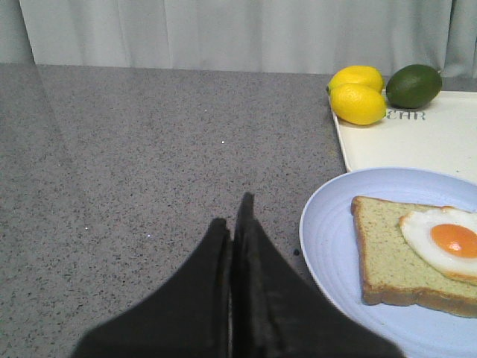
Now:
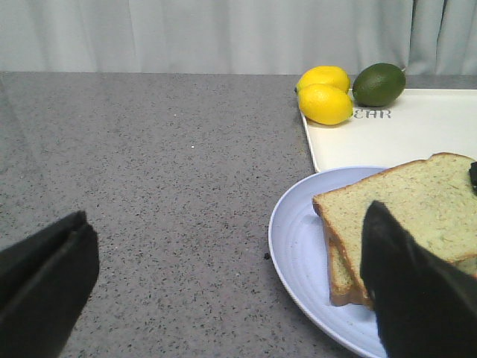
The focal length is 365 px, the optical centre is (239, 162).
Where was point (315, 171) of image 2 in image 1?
[346, 171]
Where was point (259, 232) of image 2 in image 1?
[289, 228]
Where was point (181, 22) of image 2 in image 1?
[214, 20]
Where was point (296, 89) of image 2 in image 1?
[328, 88]
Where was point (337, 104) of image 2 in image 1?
[370, 104]
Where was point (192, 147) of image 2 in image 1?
[222, 142]
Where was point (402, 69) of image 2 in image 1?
[438, 71]
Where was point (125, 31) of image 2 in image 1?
[159, 28]
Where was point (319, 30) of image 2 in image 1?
[353, 29]
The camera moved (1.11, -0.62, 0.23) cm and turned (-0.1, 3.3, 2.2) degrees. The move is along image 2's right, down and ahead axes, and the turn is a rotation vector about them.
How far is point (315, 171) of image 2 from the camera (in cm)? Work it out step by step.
Match in image 1: (346, 171)
Lens distortion: small
With the camera's turn undone = (346, 171) rotated by (0.1, -3.3, -2.2) degrees = (324, 167)
Disparity in x = 324 - 315 = 9 px, too small to triangulate
Estimated depth: about 44.1 cm
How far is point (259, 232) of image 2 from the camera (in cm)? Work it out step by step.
Match in image 1: (289, 228)
Lens distortion: small
With the camera's turn undone = (289, 228) rotated by (0.1, -3.3, -2.2) degrees = (270, 225)
Disparity in x = 270 - 259 = 11 px
Pixels from centre = 270 - 239 = 31 px
Depth = (focal length * move right - pixels from centre * move ahead) / disparity = (365 * 1.11 - 31 * 0.23) / 11 = (405.15 - 7.13) / 11 = 398.02 / 11 = 36.2 cm
